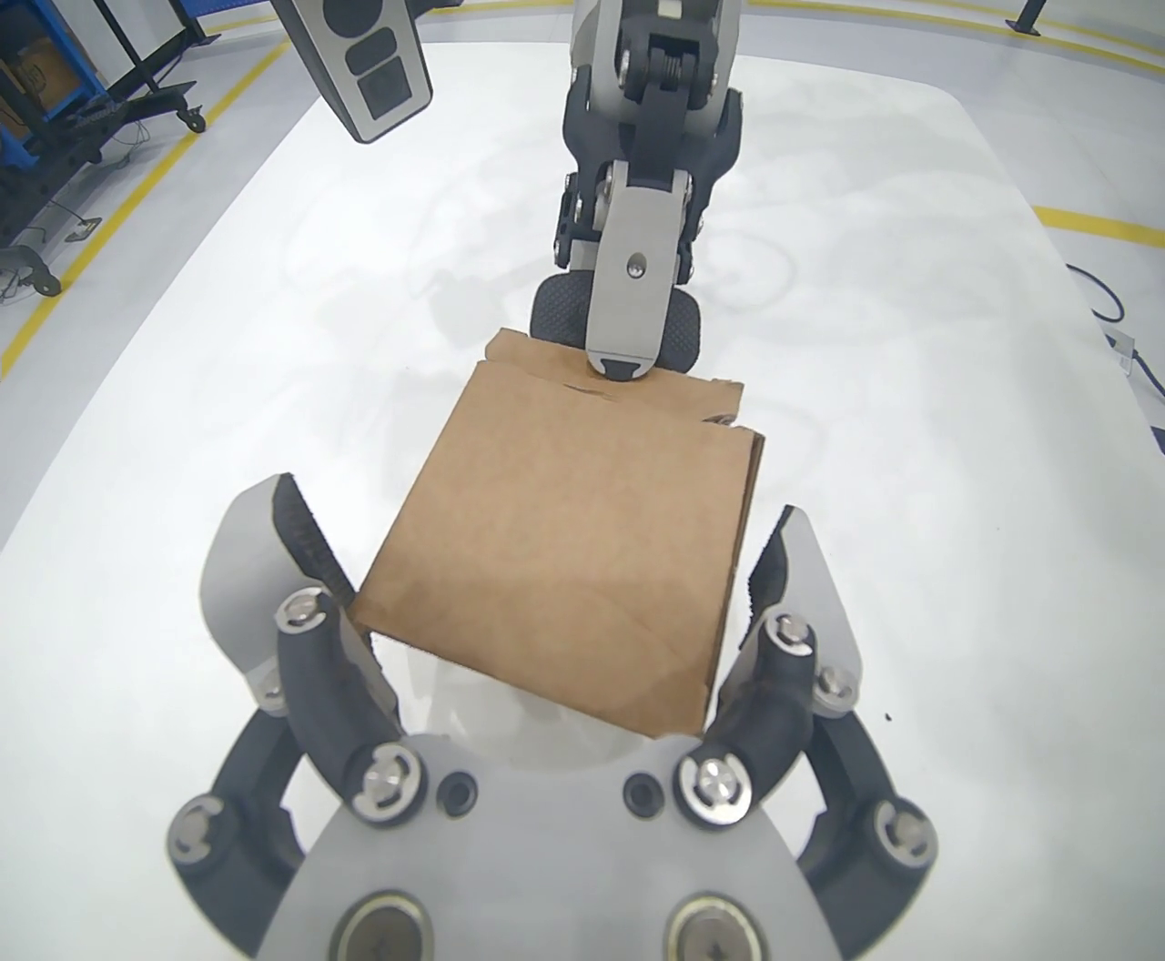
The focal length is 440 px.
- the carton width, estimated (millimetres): 86
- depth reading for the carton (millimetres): 105
